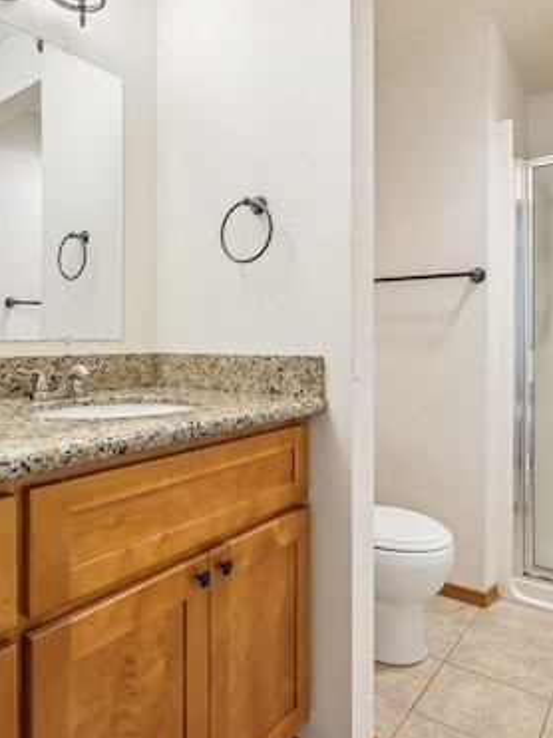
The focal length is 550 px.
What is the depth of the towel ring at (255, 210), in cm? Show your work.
Edge pixels: (246, 196), (246, 264)
True span ≈ 17.9 cm
Apparent span = 264 - 196 = 68 px
Distance from the camera = focal length * true span / apparent span = 550 * 17.9 / 68 = 144.8 cm
